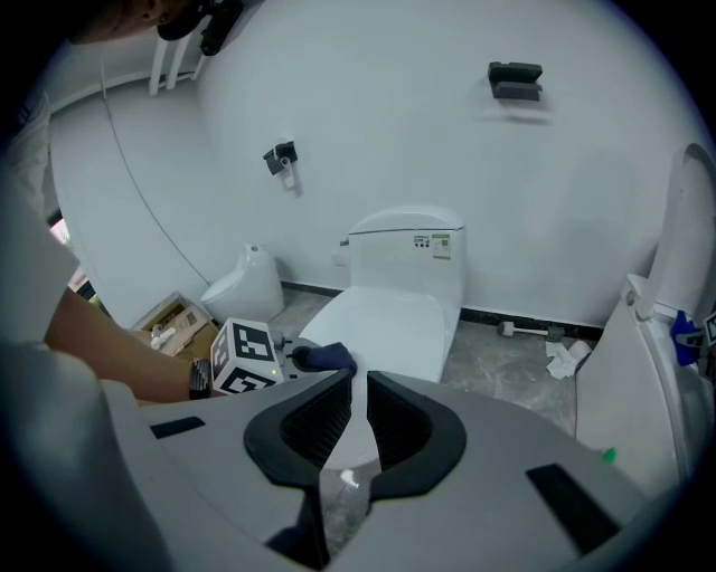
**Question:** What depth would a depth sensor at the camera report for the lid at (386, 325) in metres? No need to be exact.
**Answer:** From the lens, the lid at (386, 325) is about 0.39 meters away.

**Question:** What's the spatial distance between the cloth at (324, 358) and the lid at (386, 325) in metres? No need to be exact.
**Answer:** distance from the cloth at (324, 358) to the lid at (386, 325) is roughly 0.18 meters

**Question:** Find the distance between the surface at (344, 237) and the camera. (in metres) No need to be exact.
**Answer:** The surface at (344, 237) lies at roughly 0.97 meters from the camera.

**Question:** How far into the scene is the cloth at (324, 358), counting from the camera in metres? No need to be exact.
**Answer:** From the lens, the cloth at (324, 358) is about 0.26 meters away.

